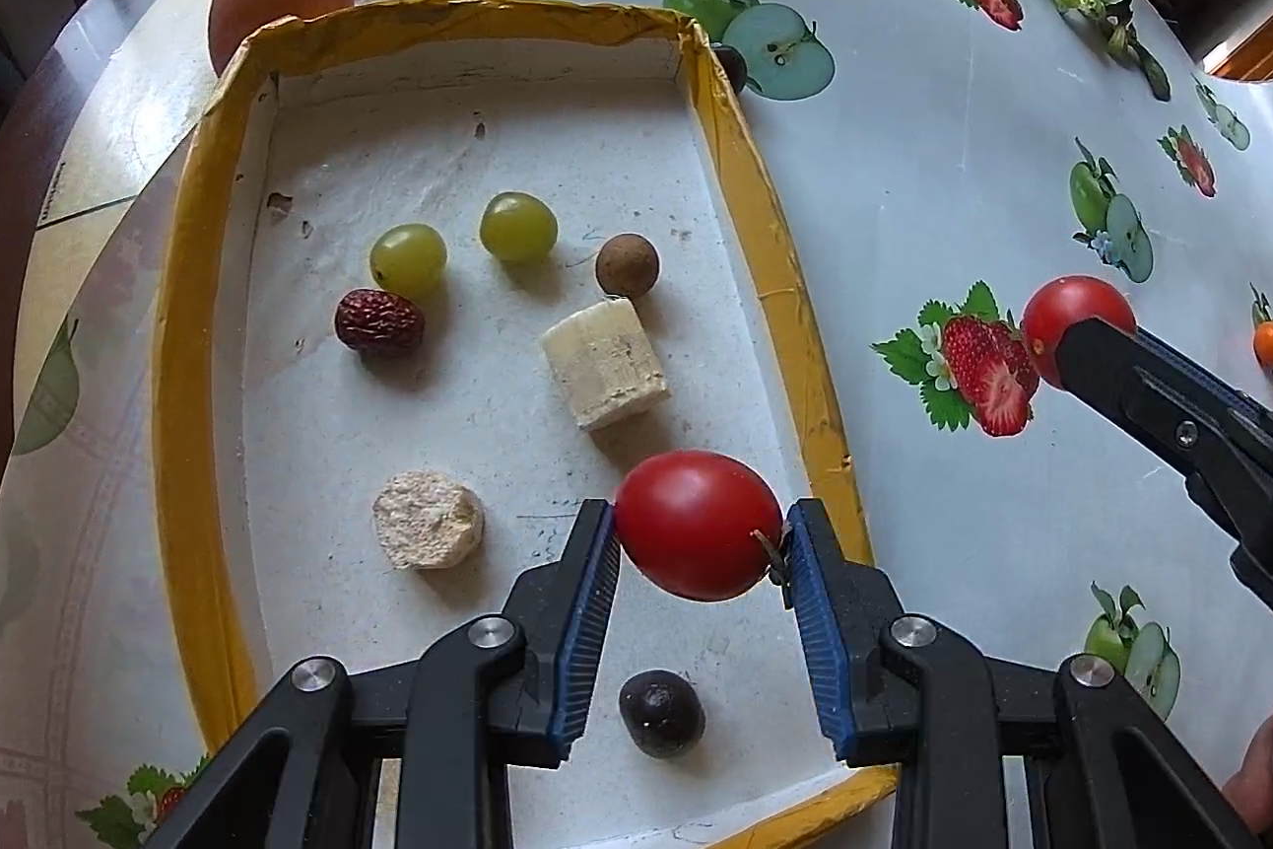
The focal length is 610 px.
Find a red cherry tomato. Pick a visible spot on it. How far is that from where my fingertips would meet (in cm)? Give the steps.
Where the fingertips would meet: at (697, 520), depth ≈ 13.1 cm
Red cherry tomato: at (689, 512), depth ≈ 10.9 cm
Forward = object depth − fingertip depth = 10.9 − 13.1 = -2.2 cm
Right of the fingertips ≈ -0.1 cm
Down from the fingertips ≈ -0.7 cm
Distance = √(forward² + right² + down²) = √((-2.2)² + (-0.1)² + (-0.7)²) = 2.3 cm
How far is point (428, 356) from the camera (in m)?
0.186
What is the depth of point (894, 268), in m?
0.254
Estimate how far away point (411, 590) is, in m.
0.160
